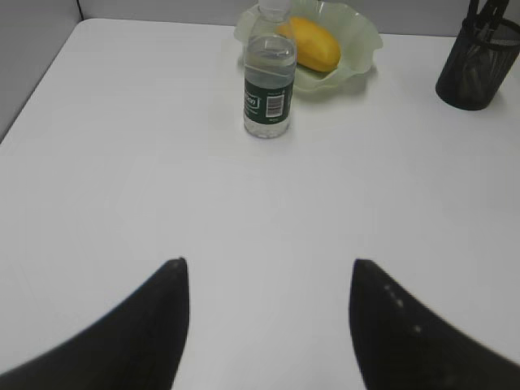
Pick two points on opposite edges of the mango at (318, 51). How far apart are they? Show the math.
Real span ≈ 7.4 cm
Opposite edges: (312, 22), (322, 71)
Span in pixels = √((322 - 312)² + (71 - 22)²) = 50 px
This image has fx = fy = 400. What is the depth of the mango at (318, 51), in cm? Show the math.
Depth = focal length × real span / span in pixels = 400 × 7.4 / 50 = 59.2 cm
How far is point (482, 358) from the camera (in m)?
0.07
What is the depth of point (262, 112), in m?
0.47
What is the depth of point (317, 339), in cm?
34.3
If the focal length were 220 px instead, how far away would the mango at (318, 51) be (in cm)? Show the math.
Depth = focal length × real span / span in pixels = 220 × 7.4 / 50 = 32.6 cm
